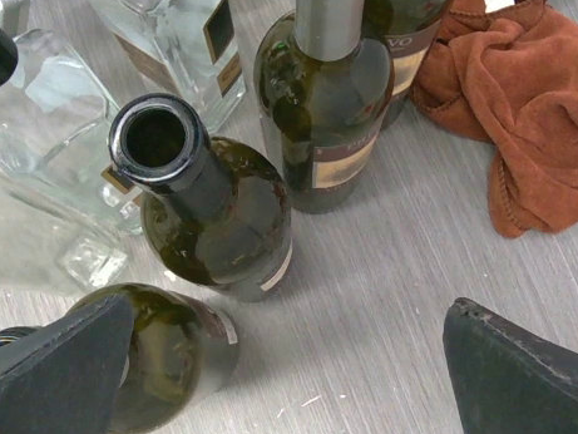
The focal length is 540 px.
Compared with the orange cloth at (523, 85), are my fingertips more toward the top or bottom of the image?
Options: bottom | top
bottom
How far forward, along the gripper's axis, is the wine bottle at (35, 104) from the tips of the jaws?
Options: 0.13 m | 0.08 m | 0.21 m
0.13 m
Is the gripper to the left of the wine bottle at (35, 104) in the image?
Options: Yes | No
No
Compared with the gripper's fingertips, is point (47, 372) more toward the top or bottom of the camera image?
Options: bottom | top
bottom
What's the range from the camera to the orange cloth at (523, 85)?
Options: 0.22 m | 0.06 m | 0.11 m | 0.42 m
0.42 m
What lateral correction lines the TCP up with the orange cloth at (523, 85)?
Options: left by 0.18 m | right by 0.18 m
right by 0.18 m
